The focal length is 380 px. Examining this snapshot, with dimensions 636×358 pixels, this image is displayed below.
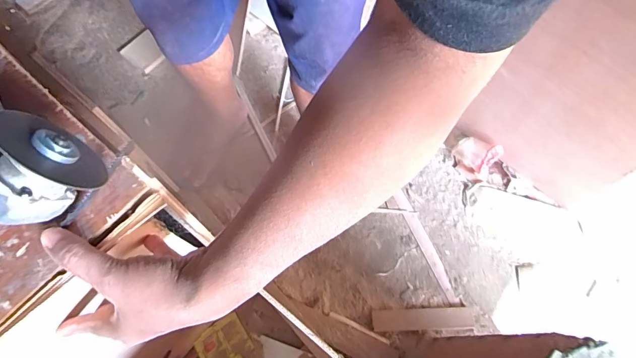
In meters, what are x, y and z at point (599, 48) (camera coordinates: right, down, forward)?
(0.501, -0.233, 0.673)

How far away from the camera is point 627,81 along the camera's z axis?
0.653 metres

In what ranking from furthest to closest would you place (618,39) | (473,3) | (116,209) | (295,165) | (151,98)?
1. (151,98)
2. (618,39)
3. (116,209)
4. (295,165)
5. (473,3)

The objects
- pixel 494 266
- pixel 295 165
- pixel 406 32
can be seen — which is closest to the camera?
pixel 406 32

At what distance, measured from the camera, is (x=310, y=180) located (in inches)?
8.85

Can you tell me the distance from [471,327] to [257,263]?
0.710m

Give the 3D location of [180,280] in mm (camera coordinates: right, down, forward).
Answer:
(-101, 74, 276)

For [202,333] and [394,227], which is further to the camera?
[394,227]

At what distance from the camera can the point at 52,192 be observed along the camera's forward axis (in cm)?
25.9

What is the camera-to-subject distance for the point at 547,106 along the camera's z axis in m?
0.788

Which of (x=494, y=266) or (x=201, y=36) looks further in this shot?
(x=494, y=266)

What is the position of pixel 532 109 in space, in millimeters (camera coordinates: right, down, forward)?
(464, -151, 815)

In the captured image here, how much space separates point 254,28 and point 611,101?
2.931ft

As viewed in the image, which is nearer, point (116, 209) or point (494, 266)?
point (116, 209)

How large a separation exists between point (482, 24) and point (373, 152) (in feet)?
0.256

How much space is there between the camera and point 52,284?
0.940ft

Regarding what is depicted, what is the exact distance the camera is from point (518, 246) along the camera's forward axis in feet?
2.862

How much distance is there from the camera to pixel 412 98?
7.49 inches

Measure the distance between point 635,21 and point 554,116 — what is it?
21.4 cm

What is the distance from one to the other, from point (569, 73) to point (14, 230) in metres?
0.880

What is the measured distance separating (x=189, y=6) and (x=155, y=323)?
1.498ft

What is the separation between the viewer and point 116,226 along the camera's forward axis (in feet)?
1.003

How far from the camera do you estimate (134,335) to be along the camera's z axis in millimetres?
299
